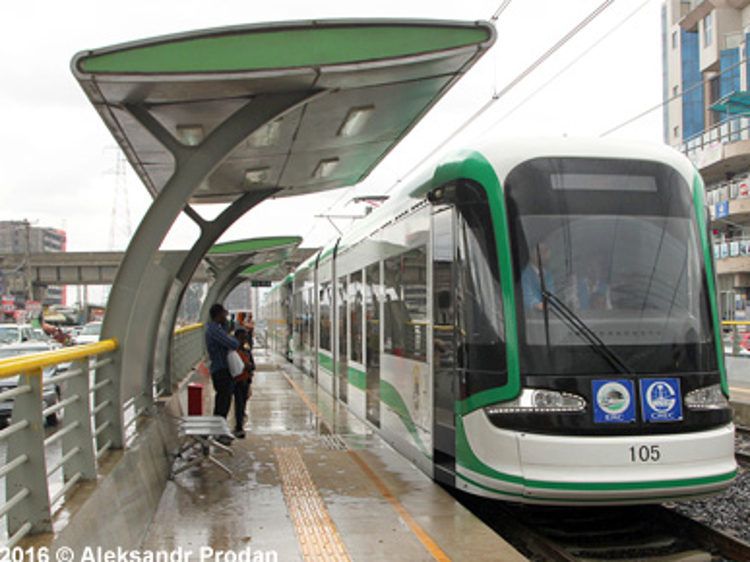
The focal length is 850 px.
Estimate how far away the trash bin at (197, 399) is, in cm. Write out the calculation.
Endpoints: (195, 383), (196, 416)
Real span ≈ 39.7 cm
Span in the image = √((196 - 195)² + (416 - 383)²) = 33 px
Depth = focal length · real span / span in the image = 850 · 39.7 / 33 = 1022.6 cm
